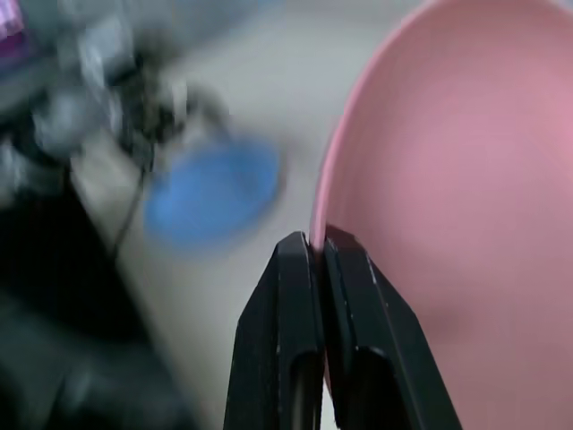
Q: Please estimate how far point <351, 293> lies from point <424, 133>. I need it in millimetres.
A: ~83 mm.
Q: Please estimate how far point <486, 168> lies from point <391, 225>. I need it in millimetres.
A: ~53 mm.
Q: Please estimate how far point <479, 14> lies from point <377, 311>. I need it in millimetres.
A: ~119 mm.
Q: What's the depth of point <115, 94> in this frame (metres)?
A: ~0.33 m.
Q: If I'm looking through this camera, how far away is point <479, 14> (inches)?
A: ~5 in.
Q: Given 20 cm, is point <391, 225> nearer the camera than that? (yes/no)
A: Yes.
